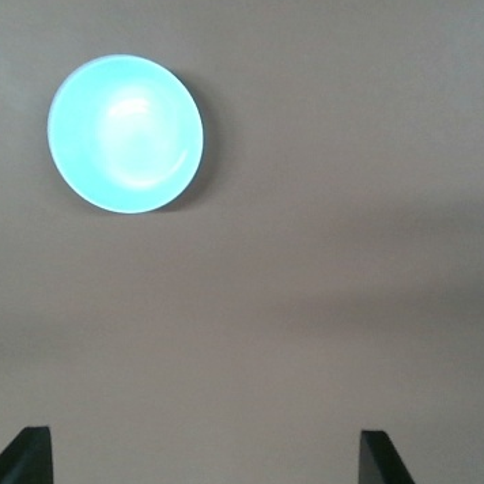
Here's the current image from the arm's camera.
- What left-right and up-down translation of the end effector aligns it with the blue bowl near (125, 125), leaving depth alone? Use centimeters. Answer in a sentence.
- It needs 8.7 centimetres left and 13.2 centimetres up.
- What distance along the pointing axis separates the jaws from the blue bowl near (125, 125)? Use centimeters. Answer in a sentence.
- I'd say 29.8 centimetres.
